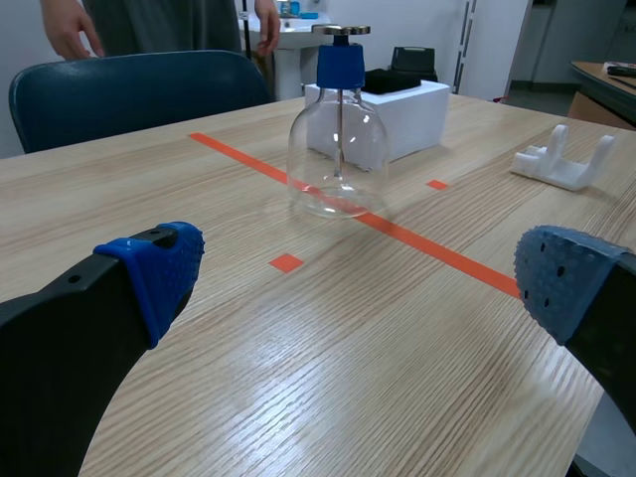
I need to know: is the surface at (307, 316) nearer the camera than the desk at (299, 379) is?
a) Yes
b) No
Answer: b) No
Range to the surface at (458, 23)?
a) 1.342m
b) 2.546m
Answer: b) 2.546m
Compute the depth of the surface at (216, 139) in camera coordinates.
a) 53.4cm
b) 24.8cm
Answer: a) 53.4cm
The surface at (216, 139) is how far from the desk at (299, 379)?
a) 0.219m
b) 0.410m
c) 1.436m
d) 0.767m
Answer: b) 0.410m
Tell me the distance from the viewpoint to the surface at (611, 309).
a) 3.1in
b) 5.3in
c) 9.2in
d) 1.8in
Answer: a) 3.1in
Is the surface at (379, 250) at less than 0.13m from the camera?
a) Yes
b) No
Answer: b) No
